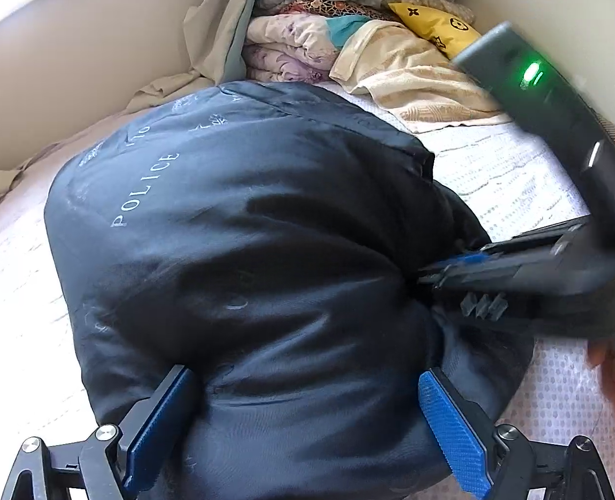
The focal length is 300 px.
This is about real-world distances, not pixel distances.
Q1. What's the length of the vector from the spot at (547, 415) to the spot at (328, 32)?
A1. about 63.2 centimeters

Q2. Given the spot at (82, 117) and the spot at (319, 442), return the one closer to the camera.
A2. the spot at (319, 442)

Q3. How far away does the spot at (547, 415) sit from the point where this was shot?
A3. about 11.8 centimeters

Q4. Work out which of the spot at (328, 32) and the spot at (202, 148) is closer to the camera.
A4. the spot at (202, 148)

